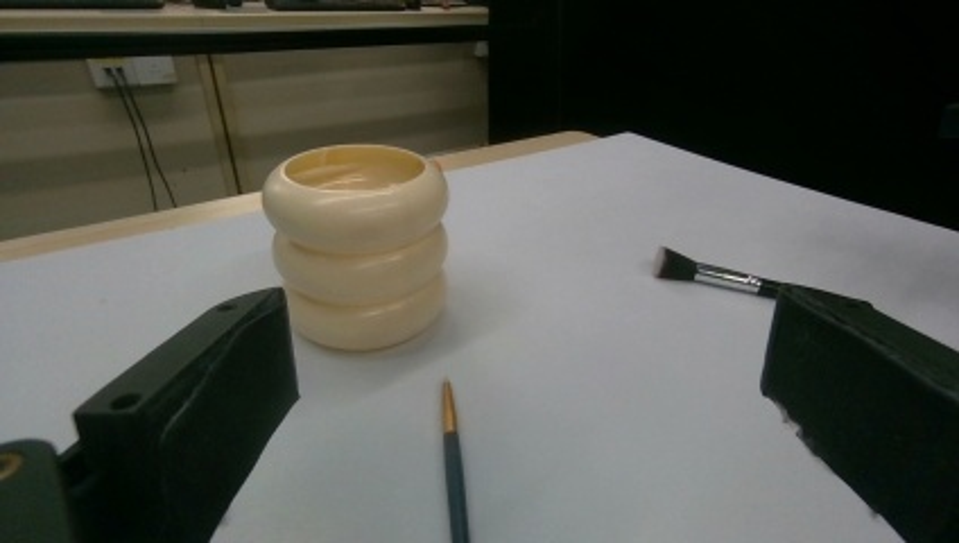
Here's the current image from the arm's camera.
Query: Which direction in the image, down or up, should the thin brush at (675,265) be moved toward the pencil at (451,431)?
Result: down
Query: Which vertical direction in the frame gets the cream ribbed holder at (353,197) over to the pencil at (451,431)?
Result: down
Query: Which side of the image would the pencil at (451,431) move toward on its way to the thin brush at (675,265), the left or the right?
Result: right
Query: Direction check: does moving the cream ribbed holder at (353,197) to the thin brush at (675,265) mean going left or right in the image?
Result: right
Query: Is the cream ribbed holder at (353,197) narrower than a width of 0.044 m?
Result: No.
